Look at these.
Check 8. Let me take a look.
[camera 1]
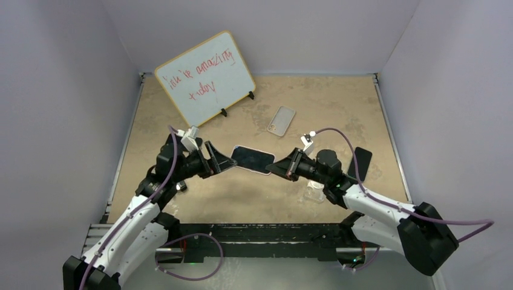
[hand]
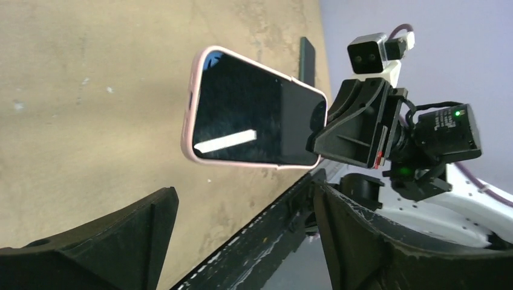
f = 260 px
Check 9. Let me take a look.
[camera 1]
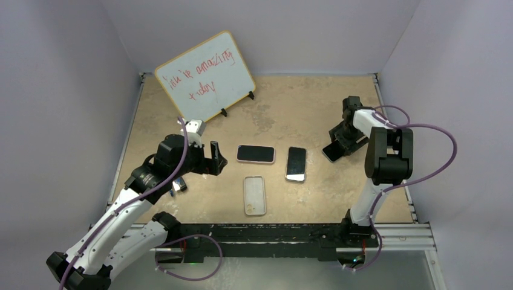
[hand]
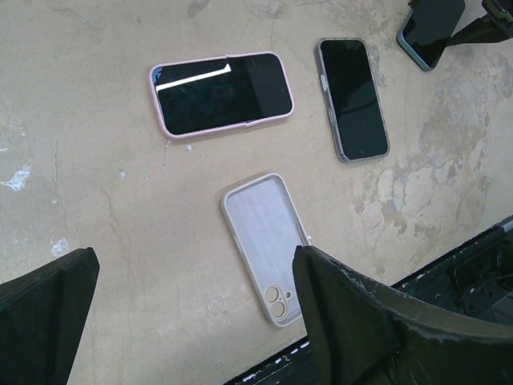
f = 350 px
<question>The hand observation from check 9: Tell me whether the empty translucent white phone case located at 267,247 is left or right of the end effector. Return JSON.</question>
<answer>{"estimate": "right"}</answer>
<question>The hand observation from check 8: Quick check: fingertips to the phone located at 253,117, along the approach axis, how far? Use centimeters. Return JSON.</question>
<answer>{"estimate_cm": 6.0}</answer>
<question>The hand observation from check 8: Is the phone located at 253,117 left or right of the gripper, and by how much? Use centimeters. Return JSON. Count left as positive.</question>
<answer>{"left_cm": -0.3}</answer>
